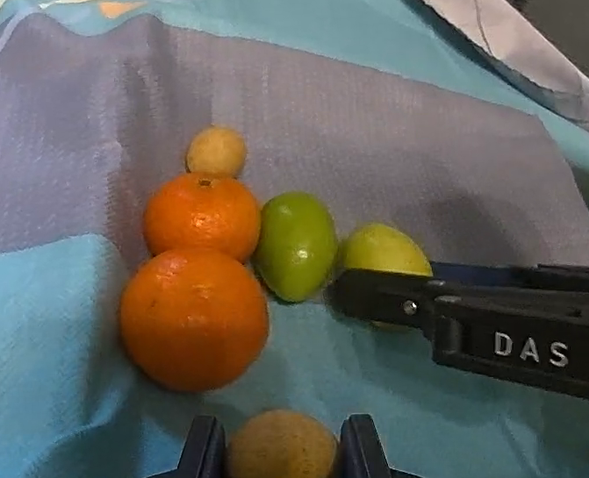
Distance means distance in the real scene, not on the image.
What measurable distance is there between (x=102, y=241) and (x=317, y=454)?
0.097m

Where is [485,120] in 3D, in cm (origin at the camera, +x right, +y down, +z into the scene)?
(13.1, -8.3, 35.1)

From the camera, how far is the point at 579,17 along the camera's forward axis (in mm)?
594

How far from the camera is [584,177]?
41.1 centimetres

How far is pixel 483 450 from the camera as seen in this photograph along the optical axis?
0.195m

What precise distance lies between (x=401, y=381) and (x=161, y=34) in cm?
20.9

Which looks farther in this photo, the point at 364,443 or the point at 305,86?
the point at 305,86

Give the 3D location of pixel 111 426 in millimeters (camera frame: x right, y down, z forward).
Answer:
(-47, 48, 128)

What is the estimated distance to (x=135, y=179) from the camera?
0.196 meters

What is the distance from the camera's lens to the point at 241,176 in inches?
10.00

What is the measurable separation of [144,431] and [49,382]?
3.2cm

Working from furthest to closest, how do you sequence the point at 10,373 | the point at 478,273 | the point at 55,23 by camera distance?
1. the point at 55,23
2. the point at 478,273
3. the point at 10,373

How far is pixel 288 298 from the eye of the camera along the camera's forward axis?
0.667 feet

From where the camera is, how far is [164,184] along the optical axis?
0.643ft

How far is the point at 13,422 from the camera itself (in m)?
0.118

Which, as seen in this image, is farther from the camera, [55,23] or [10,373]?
[55,23]

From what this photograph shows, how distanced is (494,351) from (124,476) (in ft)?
0.326
